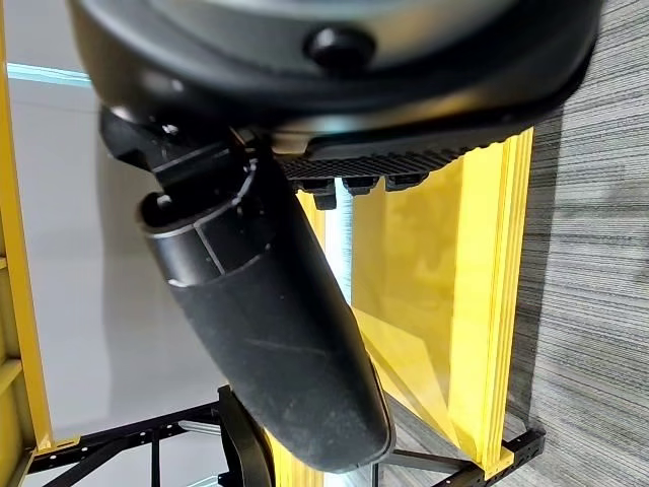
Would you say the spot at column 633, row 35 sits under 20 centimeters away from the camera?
No
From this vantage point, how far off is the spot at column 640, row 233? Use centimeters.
Its depth is about 49.9 centimeters.
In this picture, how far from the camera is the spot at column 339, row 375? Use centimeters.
8.5 centimeters or so.
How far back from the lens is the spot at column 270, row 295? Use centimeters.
That's 7.0 centimeters.
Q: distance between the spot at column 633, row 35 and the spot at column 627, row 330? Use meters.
That's roughly 0.494 meters.
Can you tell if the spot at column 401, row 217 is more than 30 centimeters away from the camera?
Yes
